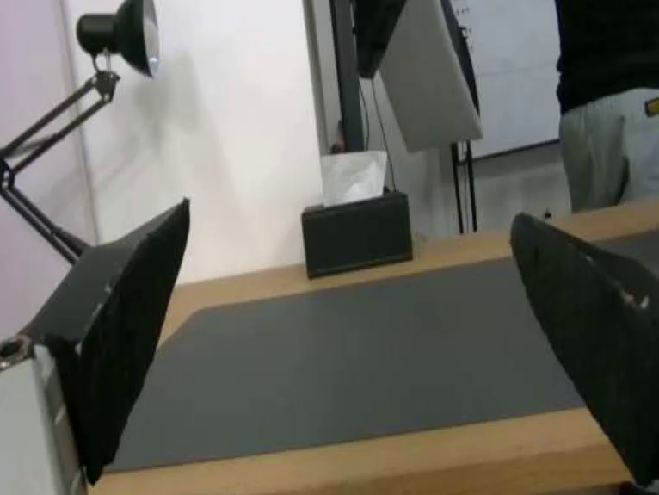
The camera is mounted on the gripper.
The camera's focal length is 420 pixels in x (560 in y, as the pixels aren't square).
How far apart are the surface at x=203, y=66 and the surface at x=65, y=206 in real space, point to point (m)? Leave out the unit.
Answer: 0.395
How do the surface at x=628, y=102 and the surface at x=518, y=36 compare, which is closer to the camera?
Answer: surface at x=628, y=102
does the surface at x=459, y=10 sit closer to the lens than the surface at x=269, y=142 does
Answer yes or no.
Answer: no
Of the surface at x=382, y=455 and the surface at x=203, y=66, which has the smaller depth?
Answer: surface at x=382, y=455
